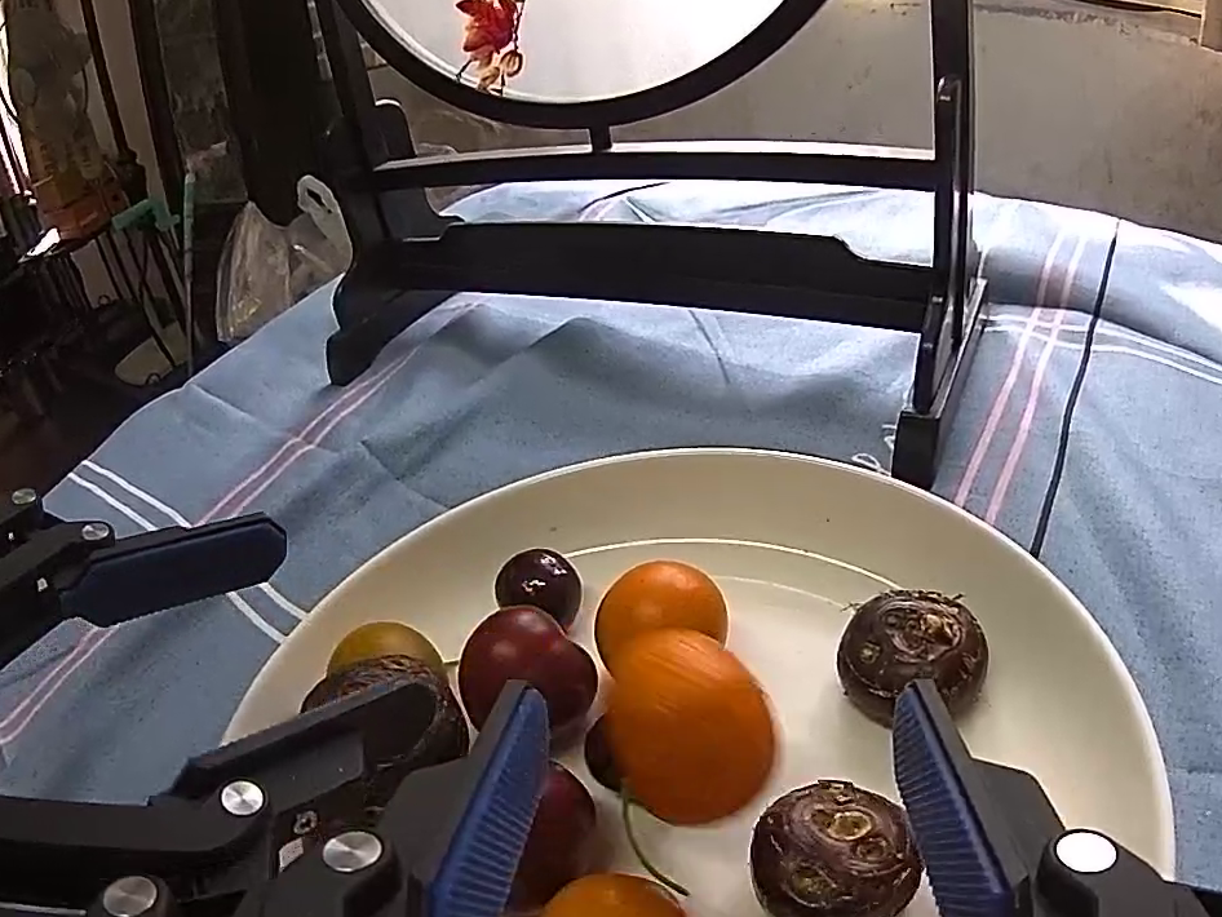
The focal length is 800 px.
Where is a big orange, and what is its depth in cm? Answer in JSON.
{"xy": [693, 727], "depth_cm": 18.0}
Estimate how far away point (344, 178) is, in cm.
41.0
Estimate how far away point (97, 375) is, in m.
2.08
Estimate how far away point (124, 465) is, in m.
0.38
